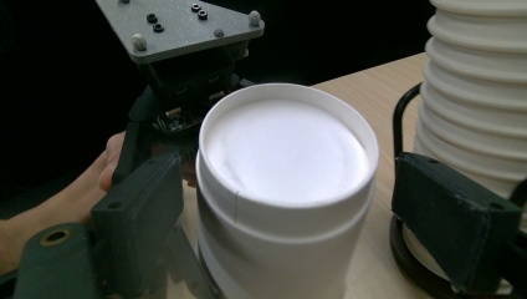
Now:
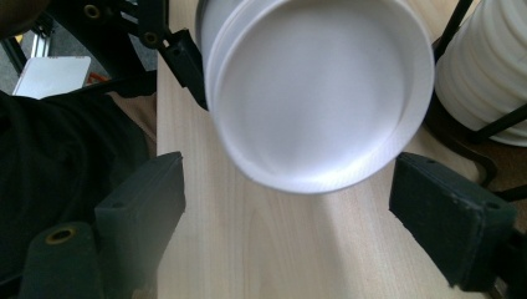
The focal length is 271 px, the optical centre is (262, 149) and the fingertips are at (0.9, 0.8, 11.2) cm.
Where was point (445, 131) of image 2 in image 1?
[427, 283]
